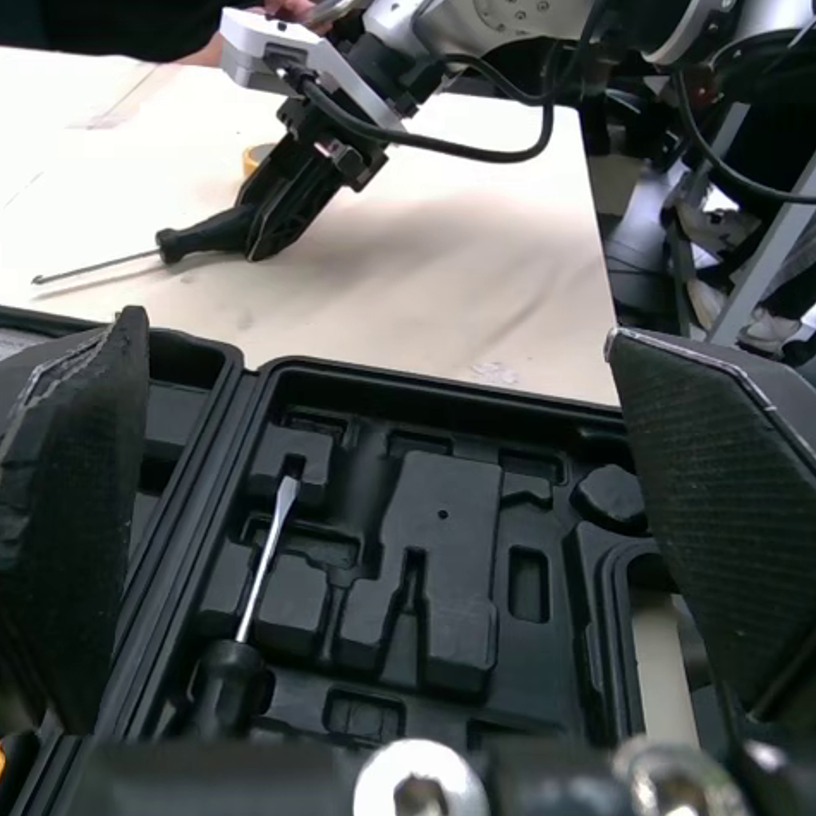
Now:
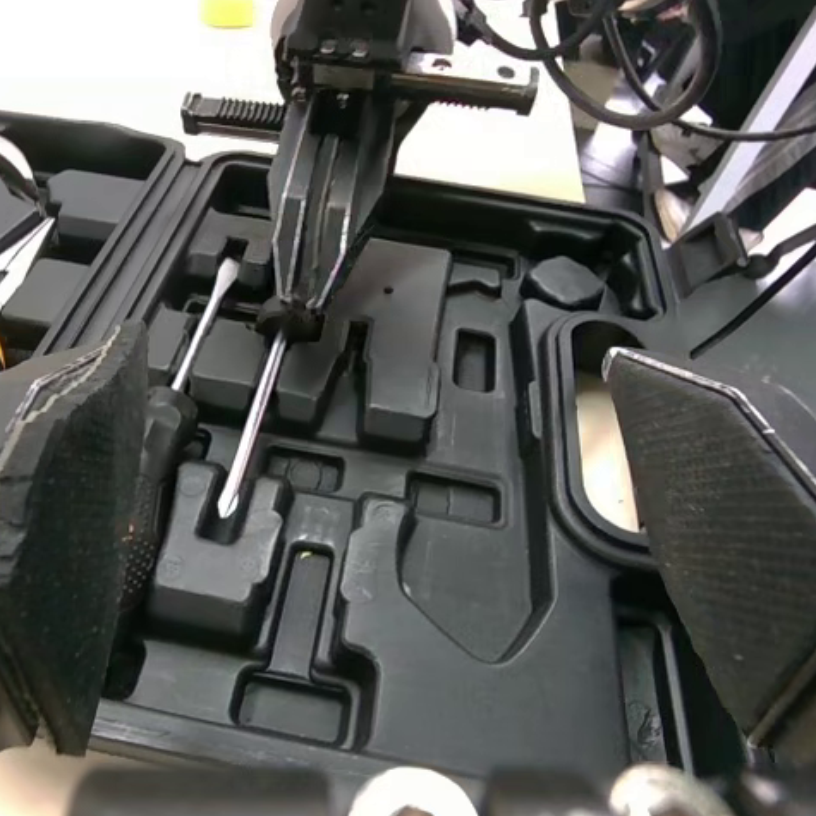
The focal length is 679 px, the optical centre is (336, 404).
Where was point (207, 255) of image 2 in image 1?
[267, 475]
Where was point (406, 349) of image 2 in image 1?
[463, 586]
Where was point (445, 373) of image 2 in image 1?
[501, 605]
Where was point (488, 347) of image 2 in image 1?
[541, 566]
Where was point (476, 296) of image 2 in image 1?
[528, 508]
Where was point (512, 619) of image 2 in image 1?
out of view
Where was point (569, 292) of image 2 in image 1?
[620, 508]
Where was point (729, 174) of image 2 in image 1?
[764, 264]
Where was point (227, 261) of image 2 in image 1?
[286, 481]
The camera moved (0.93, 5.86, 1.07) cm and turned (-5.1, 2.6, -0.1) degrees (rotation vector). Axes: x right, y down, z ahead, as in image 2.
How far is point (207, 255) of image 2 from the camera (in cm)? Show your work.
In image 1: (267, 475)
Lens distortion: small
Corrected for the turn = (267, 475) rotated by (5.1, -2.6, 0.1) degrees = (236, 414)
Parallax in y = 414 − 255 = 159 px
Pixels from centre = 414 − 404 = 10 px
Depth = (focal length × move down − pixels from centre × move ahead) ÷ parallax = (679 × 5.86 − 10 × 1.07) ÷ 159 = (3978.94 − 10.7) ÷ 159 = 3968.24 ÷ 159 = 25.0 cm
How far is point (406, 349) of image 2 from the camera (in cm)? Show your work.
In image 1: (463, 586)
Lens distortion: small
Corrected for the turn = (463, 586) rotated by (5.1, -2.6, 0.1) degrees = (429, 522)
Parallax in y = 522 − 349 = 173 px
Pixels from centre = 522 − 404 = 118 px
Depth = (focal length × move down − pixels from centre × move ahead) ÷ parallax = (679 × 5.86 − 118 × 1.07) ÷ 173 = (3978.94 − 126.26) ÷ 173 = 3852.68 ÷ 173 = 22.3 cm
